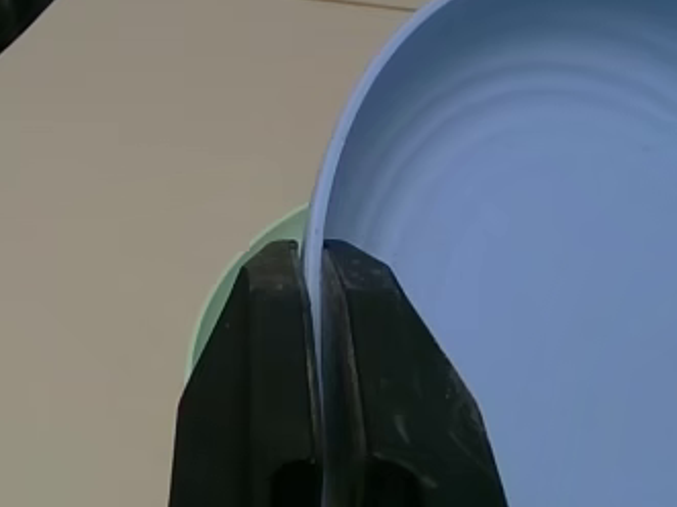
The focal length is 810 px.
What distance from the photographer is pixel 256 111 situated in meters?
0.386

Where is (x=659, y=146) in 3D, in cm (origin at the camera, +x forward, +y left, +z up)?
(19.2, -7.3, 2.5)

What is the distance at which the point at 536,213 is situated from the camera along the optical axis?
0.577 ft

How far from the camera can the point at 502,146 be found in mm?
177

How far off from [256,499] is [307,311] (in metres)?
0.032

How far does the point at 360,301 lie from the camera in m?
0.105

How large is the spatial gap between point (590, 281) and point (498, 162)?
31 mm

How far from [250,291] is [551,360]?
0.268ft

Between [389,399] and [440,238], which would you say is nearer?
[389,399]

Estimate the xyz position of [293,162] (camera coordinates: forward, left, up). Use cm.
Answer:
(35.6, 2.0, 4.0)

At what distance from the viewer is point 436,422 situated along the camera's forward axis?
8.6 centimetres

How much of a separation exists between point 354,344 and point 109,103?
326 mm

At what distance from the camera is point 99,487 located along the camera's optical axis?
23.6 centimetres

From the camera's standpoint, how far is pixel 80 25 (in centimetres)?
45.3

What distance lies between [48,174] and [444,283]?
0.242 m

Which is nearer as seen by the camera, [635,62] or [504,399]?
[504,399]

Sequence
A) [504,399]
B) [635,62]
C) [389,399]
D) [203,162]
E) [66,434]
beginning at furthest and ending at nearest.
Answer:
[203,162], [66,434], [635,62], [504,399], [389,399]

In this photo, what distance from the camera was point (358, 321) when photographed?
101mm

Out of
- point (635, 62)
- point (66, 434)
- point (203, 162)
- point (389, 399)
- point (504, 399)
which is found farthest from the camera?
point (203, 162)

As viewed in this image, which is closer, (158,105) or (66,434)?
(66,434)

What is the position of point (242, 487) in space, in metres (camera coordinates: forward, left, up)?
(0.077, 0.009, -0.022)

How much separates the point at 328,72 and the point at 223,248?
140 mm

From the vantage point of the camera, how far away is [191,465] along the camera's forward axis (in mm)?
79
